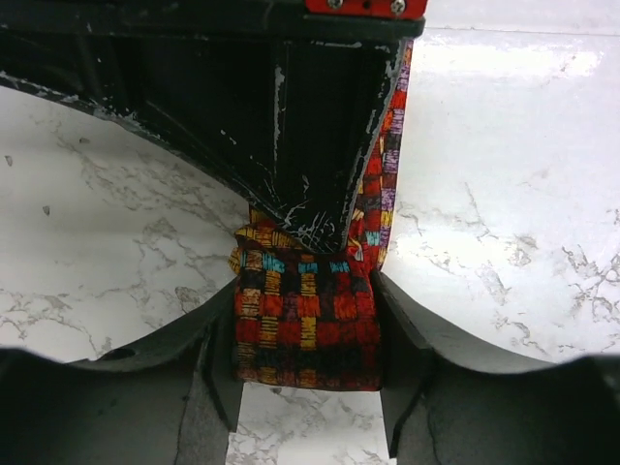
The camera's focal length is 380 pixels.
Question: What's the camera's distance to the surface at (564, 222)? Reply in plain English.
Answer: Around 146 millimeters.

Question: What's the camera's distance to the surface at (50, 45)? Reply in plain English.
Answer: Around 75 millimeters.

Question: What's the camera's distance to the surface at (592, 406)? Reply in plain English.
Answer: Around 34 millimeters.

